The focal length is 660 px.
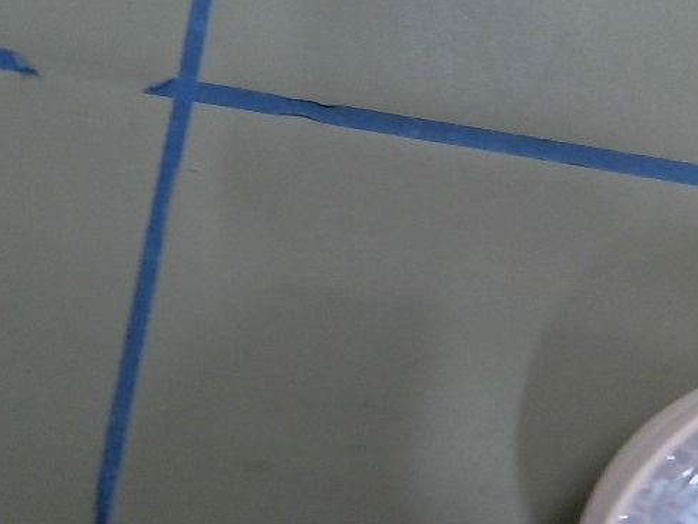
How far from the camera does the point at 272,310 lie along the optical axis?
12.64 inches

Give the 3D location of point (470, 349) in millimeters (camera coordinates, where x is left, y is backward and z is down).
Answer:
(-58, -313, 42)

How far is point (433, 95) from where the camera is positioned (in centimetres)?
31.3

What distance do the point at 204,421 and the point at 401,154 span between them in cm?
15.9

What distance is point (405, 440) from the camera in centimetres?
31.6

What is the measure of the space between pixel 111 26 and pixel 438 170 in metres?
0.173

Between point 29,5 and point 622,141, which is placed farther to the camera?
point 29,5

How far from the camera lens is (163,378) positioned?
12.84 inches

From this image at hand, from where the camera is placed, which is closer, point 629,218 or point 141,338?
point 629,218

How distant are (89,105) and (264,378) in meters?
0.157

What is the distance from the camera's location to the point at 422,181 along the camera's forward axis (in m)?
0.314

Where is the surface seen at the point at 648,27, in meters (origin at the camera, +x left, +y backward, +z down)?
(-0.141, -0.303, -0.111)

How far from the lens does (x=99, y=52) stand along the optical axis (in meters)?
0.327

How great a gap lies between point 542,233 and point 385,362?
0.096 metres

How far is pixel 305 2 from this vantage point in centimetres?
31.8

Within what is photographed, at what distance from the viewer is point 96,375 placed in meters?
0.329

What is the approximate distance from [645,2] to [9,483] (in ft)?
1.254

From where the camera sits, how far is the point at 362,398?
318mm

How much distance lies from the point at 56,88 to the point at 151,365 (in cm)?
14.2

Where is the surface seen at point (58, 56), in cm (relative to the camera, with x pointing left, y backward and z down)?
(14.1, -32.9, -10.0)
